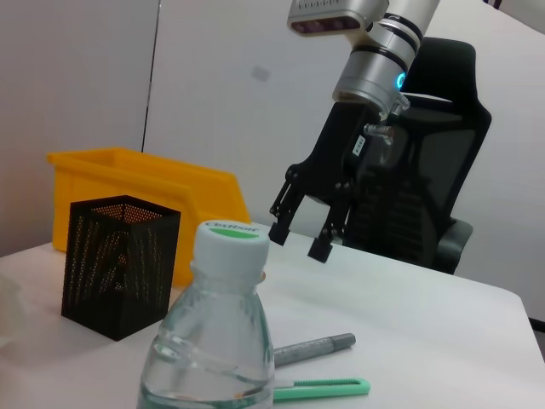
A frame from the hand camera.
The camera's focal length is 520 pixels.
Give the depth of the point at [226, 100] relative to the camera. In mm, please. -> 941 mm
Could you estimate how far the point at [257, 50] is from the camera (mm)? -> 908 mm
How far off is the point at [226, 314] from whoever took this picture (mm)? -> 208 mm
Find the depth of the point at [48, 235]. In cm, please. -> 75.3 cm
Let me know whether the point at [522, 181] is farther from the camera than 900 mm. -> yes
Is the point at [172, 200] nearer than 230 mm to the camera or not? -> no
